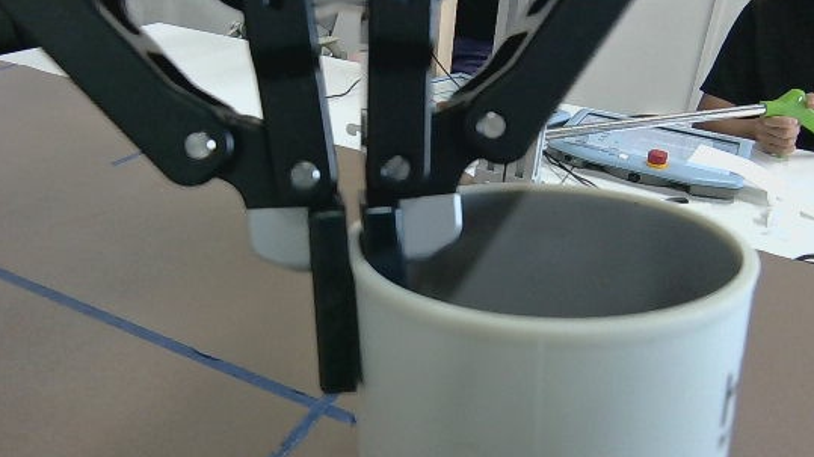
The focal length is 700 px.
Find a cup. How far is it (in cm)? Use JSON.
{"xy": [550, 370], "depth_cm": 10.8}
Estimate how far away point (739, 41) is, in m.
1.453
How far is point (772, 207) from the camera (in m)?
0.993
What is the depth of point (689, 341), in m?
0.111
